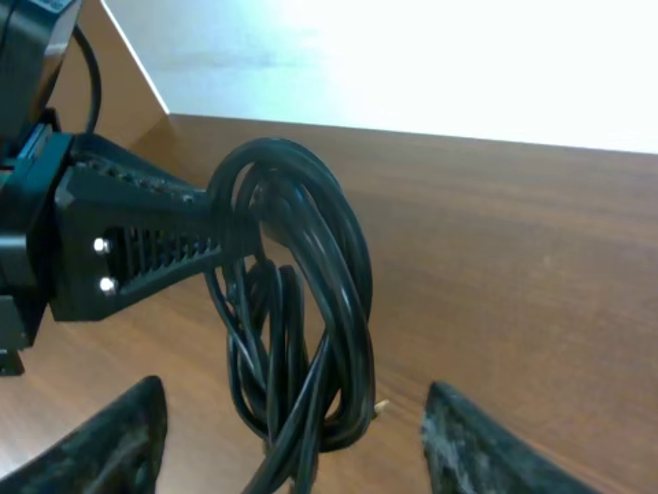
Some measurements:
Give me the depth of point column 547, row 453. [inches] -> 14.4 inches
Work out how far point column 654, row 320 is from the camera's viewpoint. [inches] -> 16.3 inches
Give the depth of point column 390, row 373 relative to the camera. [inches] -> 17.6 inches
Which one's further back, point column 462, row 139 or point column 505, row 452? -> point column 462, row 139
